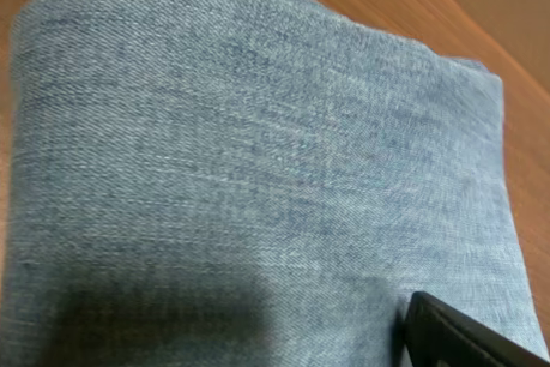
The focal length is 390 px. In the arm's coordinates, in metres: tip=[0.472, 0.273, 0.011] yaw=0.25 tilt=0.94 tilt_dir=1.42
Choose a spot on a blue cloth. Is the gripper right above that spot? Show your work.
Blue cloth: pixel (259, 185)
Spot straight below the gripper: (228, 311)
Gap right in the image: about -0.003 m
Gap up in the image: about 0.026 m
Image right, in the arm's axes = (cos(yaw), sin(yaw)) = (cos(0.25), sin(0.25)) = (0.969, 0.247)
Image up, in the arm's axes = (-sin(yaw), cos(yaw)) = (-0.247, 0.969)
Move = gap right * image right + gap up * image up = -0.003 * (0.969, 0.247) + 0.026 * (-0.247, 0.969) = (-0.009, 0.024) m
New position = tip + move = (0.472, 0.273) + (-0.009, 0.024) = (0.463, 0.297) m
Length of the move = sqrt((-0.009)^2 + 0.024^2) = 0.026 m
Lined up (within 0.02 m)? 0.026 >= 0.02, so no
